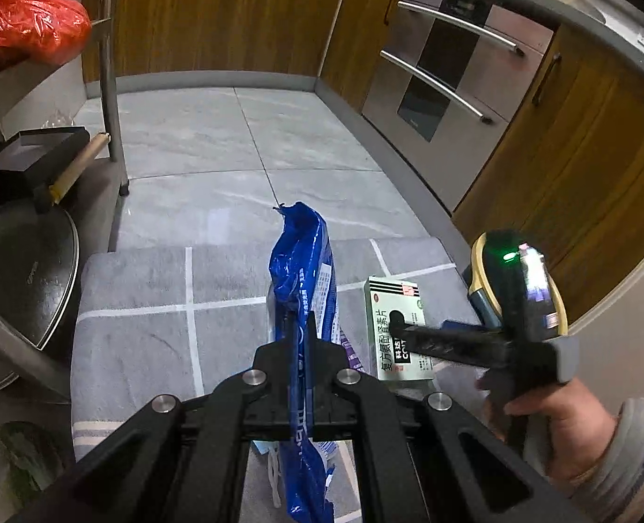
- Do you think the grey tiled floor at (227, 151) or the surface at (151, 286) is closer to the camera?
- The surface at (151, 286)
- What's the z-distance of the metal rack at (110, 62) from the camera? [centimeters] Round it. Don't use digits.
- Thirty-five centimetres
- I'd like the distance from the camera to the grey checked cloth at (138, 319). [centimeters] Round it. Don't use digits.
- Twenty-four centimetres
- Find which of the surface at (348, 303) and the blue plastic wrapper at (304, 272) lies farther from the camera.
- The surface at (348, 303)
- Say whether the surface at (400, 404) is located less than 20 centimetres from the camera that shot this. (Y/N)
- Y
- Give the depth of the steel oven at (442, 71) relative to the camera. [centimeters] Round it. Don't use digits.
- Sixty-five centimetres
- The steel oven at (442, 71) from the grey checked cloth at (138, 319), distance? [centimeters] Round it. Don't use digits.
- Ninety-one centimetres
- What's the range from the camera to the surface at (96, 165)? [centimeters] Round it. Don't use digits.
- Fifty centimetres
